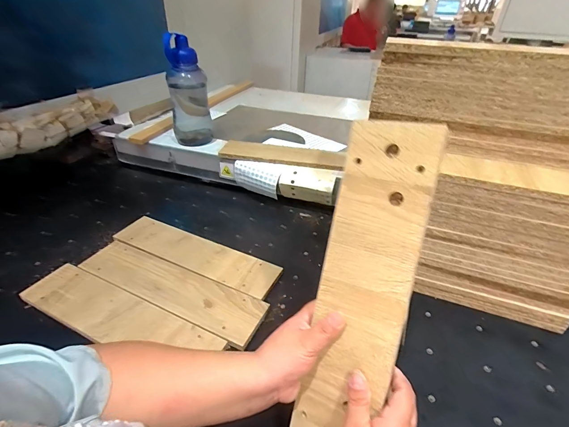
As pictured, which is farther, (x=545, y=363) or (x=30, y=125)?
(x=30, y=125)

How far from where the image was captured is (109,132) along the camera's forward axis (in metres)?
1.034

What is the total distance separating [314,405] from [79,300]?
0.423 metres

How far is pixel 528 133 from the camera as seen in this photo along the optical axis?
0.479 metres

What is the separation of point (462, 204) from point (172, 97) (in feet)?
2.669

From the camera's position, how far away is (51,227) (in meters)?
0.687

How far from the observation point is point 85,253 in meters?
0.619

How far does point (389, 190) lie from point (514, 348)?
1.328 feet

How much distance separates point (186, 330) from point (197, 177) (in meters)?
0.478

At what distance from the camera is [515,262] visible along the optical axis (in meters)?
0.498

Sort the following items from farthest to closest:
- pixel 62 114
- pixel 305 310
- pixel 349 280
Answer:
pixel 62 114
pixel 305 310
pixel 349 280

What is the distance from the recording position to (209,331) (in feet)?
1.602

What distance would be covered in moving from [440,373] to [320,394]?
234 mm

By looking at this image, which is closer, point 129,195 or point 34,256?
point 34,256

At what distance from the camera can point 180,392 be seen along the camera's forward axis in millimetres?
312

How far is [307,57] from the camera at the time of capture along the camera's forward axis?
216.8cm

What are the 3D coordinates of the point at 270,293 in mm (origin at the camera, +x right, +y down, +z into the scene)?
(-26, 146, 568)

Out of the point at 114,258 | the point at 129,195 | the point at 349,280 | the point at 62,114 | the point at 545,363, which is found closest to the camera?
the point at 349,280

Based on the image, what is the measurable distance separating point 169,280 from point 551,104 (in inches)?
26.61

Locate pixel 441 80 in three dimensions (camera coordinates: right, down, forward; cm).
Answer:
(24.8, -20.9, 48.9)

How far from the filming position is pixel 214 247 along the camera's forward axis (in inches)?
25.60

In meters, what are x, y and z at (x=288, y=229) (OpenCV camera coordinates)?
(0.009, 0.039, 0.736)

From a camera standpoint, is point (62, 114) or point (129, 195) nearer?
point (62, 114)
